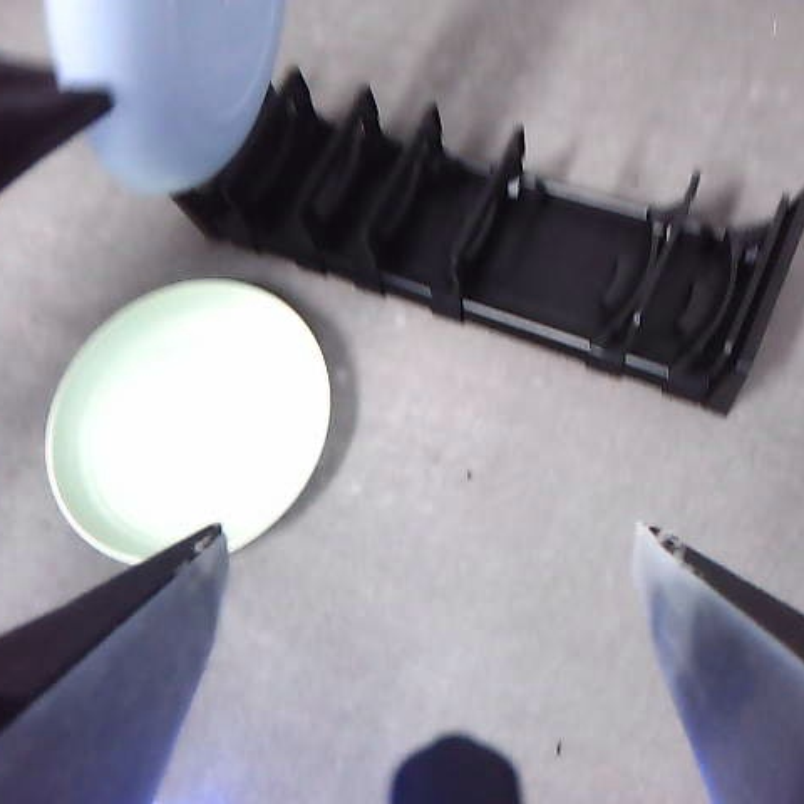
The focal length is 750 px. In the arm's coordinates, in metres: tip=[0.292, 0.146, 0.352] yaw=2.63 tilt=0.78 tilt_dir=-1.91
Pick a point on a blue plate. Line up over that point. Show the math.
Blue plate: at (166, 76)
Where the gripper would land: (534, 661)
Gap right in the image: about -0.150 m
Gap up in the image: about 0.244 m
Image right, in the arm's axes = (cos(yaw), sin(yaw)) = (cos(2.63), sin(2.63)) = (-0.872, 0.490)
Image up, in the arm's axes = (-sin(yaw), cos(yaw)) = (-0.490, -0.872)
Move = gap right * image right + gap up * image up = -0.150 * (-0.872, 0.490) + 0.244 * (-0.490, -0.872) = (0.011, -0.286) m
Target = tip + move = (0.292, 0.146) + (0.011, -0.286) = (0.303, -0.140) m
Length of the move = sqrt(0.011^2 + (-0.286)^2) = 0.286 m
Lined up before moving (within 0.02 m)? 0.286 >= 0.02, so no
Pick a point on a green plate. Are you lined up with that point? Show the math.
Green plate: at (190, 421)
Where the gripper would land: (534, 661)
Gap right in the image: about -0.233 m
Gap up in the image: about 0.159 m
Image right, in the arm's axes = (cos(yaw), sin(yaw)) = (cos(2.63), sin(2.63)) = (-0.872, 0.490)
Image up, in the arm's axes = (-sin(yaw), cos(yaw)) = (-0.490, -0.872)
Move = gap right * image right + gap up * image up = -0.233 * (-0.872, 0.490) + 0.159 * (-0.490, -0.872) = (0.125, -0.253) m
Target = tip + move = (0.292, 0.146) + (0.125, -0.253) = (0.417, -0.107) m
Length of the move = sqrt(0.125^2 + (-0.253)^2) = 0.282 m
Lined up (within 0.02 m)? 0.282 >= 0.02, so no
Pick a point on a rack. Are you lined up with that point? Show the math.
Rack: at (516, 252)
Where the gripper would land: (534, 661)
Gap right in the image: about 0.000 m
Gap up in the image: about 0.266 m
Image right, in the arm's axes = (cos(yaw), sin(yaw)) = (cos(2.63), sin(2.63)) = (-0.872, 0.490)
Image up, in the arm's axes = (-sin(yaw), cos(yaw)) = (-0.490, -0.872)
Move = gap right * image right + gap up * image up = 0.000 * (-0.872, 0.490) + 0.266 * (-0.490, -0.872) = (-0.130, -0.232) m
Target = tip + move = (0.292, 0.146) + (-0.130, -0.232) = (0.162, -0.086) m
Length of the move = sqrt((-0.130)^2 + (-0.232)^2) = 0.266 m
Lined up (within 0.02 m)? 0.266 >= 0.02, so no
